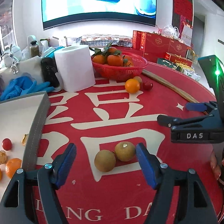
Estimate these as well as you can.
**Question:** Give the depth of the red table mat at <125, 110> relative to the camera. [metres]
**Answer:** approximately 0.197 m

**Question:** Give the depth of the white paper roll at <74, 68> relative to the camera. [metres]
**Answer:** approximately 0.198 m

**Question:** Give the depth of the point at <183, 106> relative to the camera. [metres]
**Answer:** approximately 0.219 m

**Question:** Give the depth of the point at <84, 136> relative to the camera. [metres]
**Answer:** approximately 0.154 m

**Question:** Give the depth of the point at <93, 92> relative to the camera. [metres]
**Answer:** approximately 0.234 m

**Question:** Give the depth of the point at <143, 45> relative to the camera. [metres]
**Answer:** approximately 1.174 m

